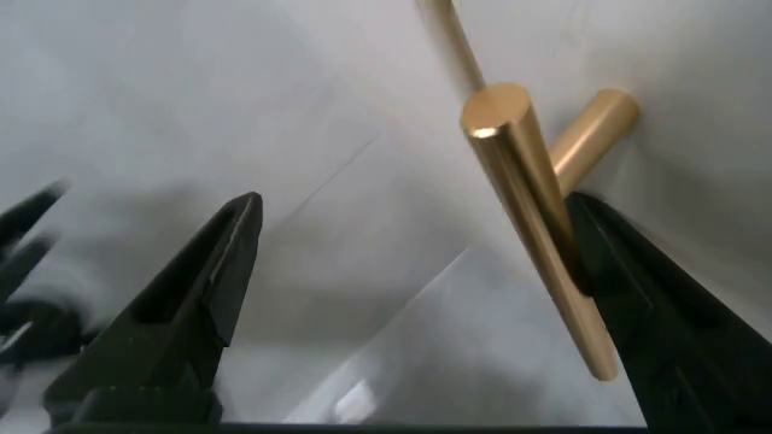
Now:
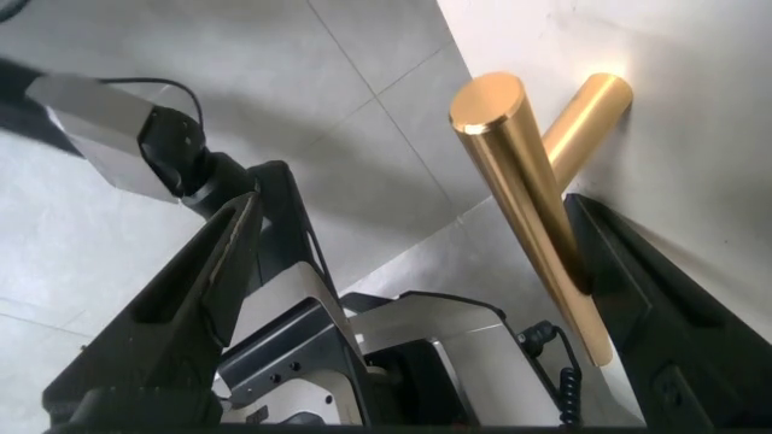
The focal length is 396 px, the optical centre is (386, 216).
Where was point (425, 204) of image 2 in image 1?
[357, 310]
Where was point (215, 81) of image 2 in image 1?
[96, 239]
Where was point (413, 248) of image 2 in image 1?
[353, 357]
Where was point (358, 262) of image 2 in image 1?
[298, 383]
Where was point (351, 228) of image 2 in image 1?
[282, 351]
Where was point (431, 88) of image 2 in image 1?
[337, 204]
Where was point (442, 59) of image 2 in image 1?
[342, 176]
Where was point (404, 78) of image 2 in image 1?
[308, 200]
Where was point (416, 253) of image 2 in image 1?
[358, 362]
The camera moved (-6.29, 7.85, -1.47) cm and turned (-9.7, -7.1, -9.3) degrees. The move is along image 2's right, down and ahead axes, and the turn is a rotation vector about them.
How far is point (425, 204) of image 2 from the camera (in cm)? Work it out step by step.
Match in image 1: (357, 310)
Lens distortion: small
With the camera's turn undone = (357, 310) rotated by (9.7, 7.1, 9.3) degrees = (397, 240)
Disparity in y = 240 - 204 = 36 px
Pixels from centre = 240 - 216 = 24 px
Depth = (focal length * move down - pixels from centre * move ahead) / disparity = (396 * 7.85 - 24 * (-1.47)) / 36 = (3108.6 - (-35.28)) / 36 = 3143.88 / 36 = 87.3 cm
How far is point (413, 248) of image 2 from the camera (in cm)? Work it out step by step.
Match in image 1: (353, 357)
Lens distortion: small
With the camera's turn undone = (353, 357) rotated by (9.7, 7.1, 9.3) degrees = (386, 282)
Disparity in y = 282 - 248 = 34 px
Pixels from centre = 282 - 216 = 66 px
Depth = (focal length * move down - pixels from centre * move ahead) / disparity = (396 * 7.85 - 66 * (-1.47)) / 34 = (3108.6 - (-97.02)) / 34 = 3205.62 / 34 = 94.3 cm
